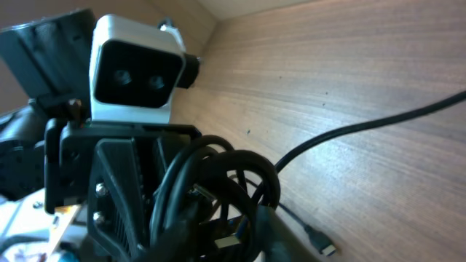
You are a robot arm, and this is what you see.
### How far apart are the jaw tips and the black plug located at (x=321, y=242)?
My estimate: 25.6 cm.

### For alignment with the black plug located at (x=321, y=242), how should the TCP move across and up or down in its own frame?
Move 11.4 cm to the right and 18.2 cm down.

